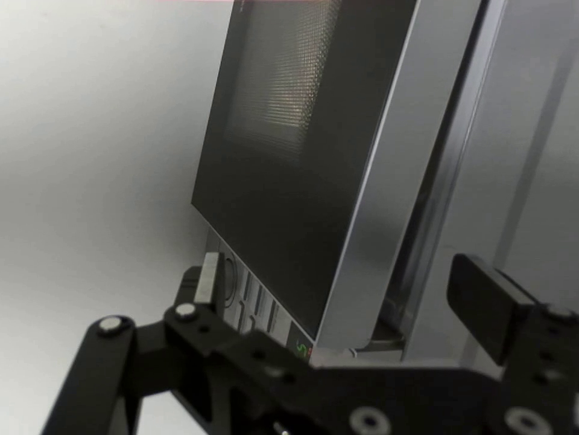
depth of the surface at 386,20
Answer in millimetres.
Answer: Approx. 169 mm
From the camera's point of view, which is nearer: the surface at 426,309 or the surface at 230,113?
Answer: The surface at 426,309
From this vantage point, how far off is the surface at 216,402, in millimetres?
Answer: Approx. 97 mm
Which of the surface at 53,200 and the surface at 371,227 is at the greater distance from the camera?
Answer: The surface at 53,200
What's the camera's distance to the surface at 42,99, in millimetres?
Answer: Approx. 314 mm
